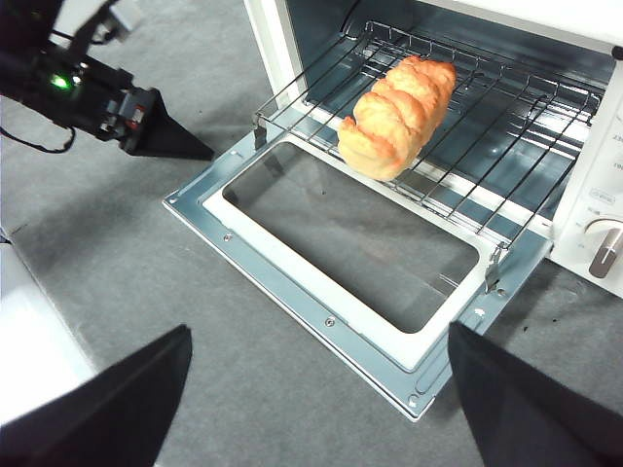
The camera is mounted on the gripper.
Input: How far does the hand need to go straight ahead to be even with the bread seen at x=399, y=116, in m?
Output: 0.214 m.
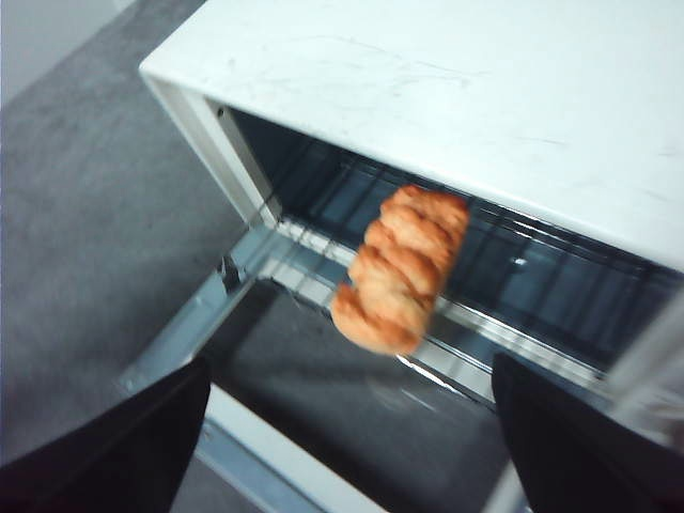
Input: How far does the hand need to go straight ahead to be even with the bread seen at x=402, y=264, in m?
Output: 0.141 m.
